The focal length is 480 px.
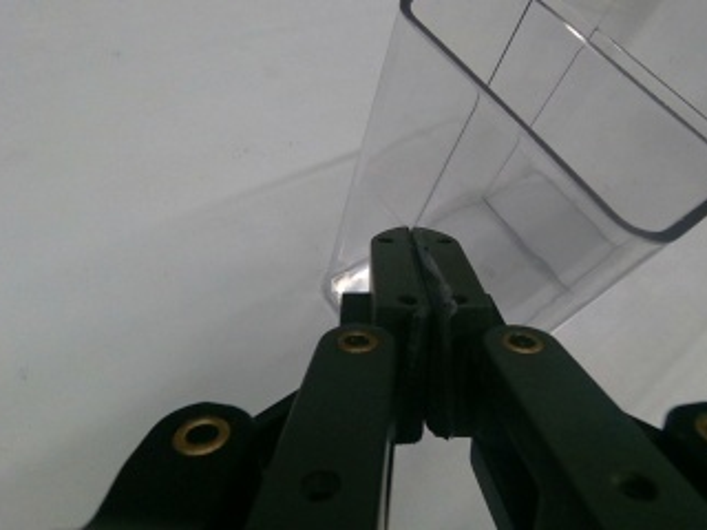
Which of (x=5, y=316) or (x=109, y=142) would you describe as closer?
(x=5, y=316)

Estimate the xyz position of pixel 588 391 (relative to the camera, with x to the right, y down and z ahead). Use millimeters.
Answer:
(32, 17, 63)

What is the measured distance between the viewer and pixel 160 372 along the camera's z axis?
143mm

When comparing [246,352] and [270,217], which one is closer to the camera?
[246,352]

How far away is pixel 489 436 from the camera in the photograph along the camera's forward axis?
0.248ft

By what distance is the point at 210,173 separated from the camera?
7.26 inches

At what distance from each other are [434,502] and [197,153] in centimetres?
14.8

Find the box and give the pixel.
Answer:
[573,122]

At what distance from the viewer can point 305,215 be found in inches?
7.20

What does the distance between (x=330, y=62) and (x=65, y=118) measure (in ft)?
0.381

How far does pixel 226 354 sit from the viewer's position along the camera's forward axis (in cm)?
15.0

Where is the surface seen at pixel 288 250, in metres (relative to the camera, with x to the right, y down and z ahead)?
(-0.023, -0.005, 0.173)

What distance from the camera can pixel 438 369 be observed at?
0.084 meters

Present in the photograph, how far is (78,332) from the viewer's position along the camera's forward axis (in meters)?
0.145

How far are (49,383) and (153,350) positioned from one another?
2.7 centimetres

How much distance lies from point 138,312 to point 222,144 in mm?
76

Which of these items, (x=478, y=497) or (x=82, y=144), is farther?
(x=82, y=144)

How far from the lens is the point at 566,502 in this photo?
0.051 metres
